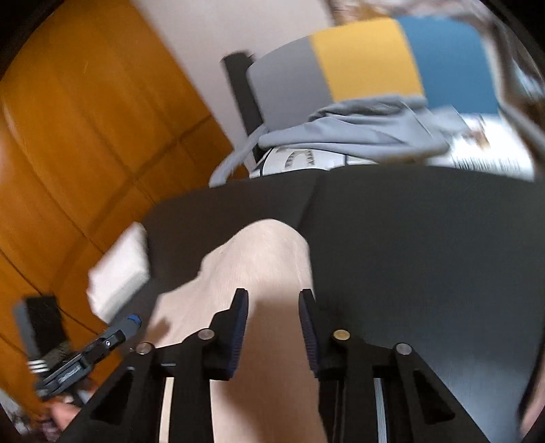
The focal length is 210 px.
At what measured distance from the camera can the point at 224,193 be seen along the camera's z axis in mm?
538

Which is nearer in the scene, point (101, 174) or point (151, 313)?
point (151, 313)

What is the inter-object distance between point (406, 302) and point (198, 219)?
476 mm

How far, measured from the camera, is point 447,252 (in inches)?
7.22

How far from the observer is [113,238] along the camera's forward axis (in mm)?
816

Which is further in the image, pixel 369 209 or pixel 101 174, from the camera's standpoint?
pixel 101 174

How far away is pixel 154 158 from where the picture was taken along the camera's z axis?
3.205 feet

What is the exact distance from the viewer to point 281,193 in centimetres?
41.5

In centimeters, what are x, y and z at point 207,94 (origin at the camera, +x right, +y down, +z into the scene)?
(-44.3, -100.2, 114.5)

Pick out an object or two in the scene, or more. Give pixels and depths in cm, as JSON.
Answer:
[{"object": "folded white cloth", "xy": [119, 269], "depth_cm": 44.9}, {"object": "printed white garment", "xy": [300, 159], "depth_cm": 66.5}]

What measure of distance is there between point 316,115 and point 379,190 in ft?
1.97

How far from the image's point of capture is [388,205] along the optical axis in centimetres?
27.1

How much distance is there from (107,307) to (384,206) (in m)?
0.65

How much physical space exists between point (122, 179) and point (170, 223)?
1.892 ft

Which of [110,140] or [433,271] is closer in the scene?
[433,271]

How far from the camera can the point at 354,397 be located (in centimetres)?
4.4

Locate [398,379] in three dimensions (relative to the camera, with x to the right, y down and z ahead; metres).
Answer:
(0.044, 0.048, 0.051)

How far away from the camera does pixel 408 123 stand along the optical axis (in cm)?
50.2
